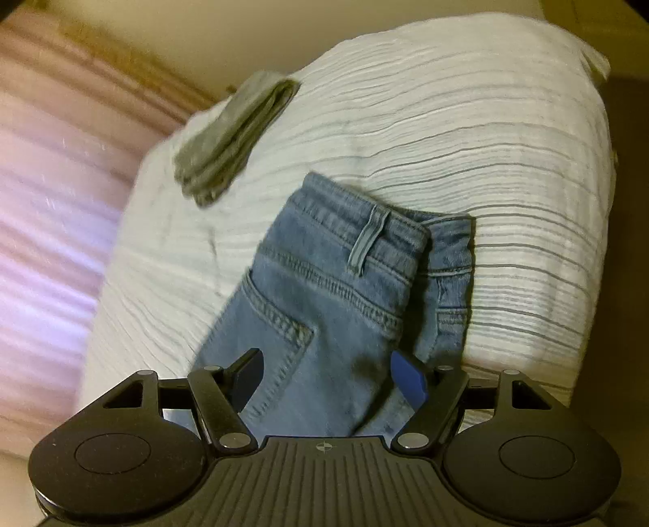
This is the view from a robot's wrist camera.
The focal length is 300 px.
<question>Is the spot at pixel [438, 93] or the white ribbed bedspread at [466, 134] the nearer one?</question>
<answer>The white ribbed bedspread at [466, 134]</answer>
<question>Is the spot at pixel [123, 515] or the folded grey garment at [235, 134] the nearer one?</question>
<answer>The spot at pixel [123, 515]</answer>
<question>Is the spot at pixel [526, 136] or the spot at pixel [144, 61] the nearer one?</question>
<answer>The spot at pixel [526, 136]</answer>
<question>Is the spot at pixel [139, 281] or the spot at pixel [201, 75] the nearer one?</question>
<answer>The spot at pixel [139, 281]</answer>
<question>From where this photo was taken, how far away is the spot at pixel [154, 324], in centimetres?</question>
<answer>52.3 centimeters</answer>
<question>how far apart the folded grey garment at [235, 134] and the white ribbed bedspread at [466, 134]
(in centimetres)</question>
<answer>37.2 centimeters</answer>
